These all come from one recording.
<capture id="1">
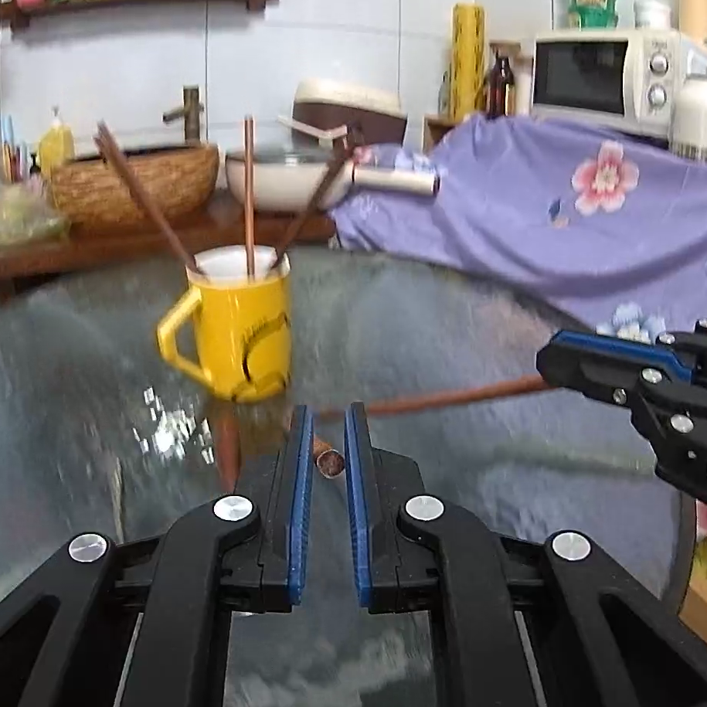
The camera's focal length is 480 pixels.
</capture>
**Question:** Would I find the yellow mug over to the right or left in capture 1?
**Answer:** Left

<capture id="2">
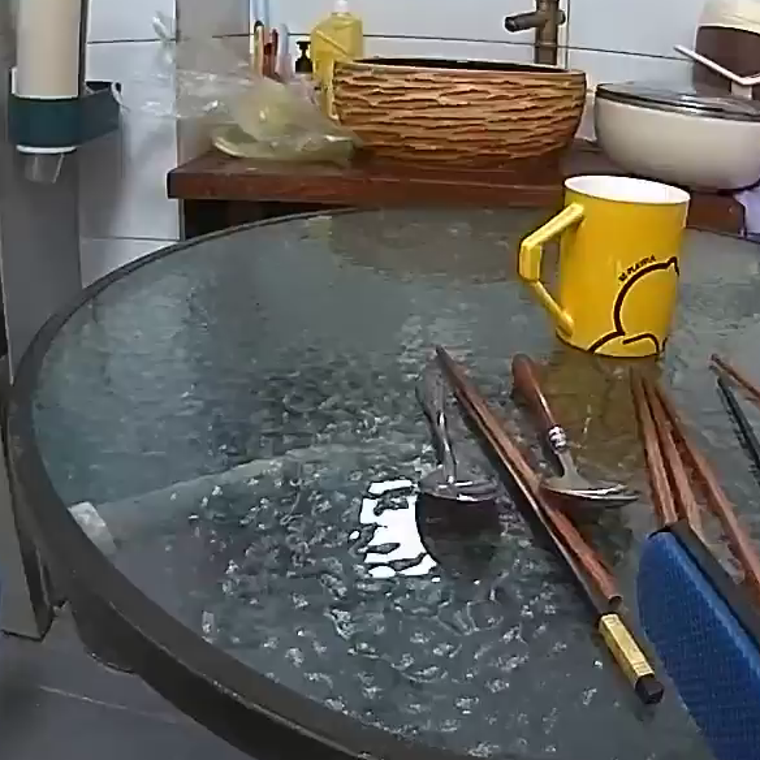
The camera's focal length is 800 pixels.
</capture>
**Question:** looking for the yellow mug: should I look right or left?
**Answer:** Right

